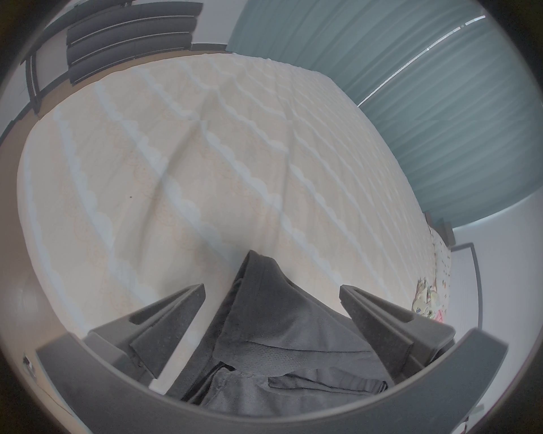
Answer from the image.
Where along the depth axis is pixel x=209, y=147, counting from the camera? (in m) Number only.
0.153
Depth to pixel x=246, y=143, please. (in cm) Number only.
18.2
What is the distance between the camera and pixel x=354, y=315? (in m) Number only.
0.069
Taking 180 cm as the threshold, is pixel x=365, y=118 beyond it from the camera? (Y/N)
N
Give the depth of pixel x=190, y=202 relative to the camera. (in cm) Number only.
12.7
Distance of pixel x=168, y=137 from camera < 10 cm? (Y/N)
N
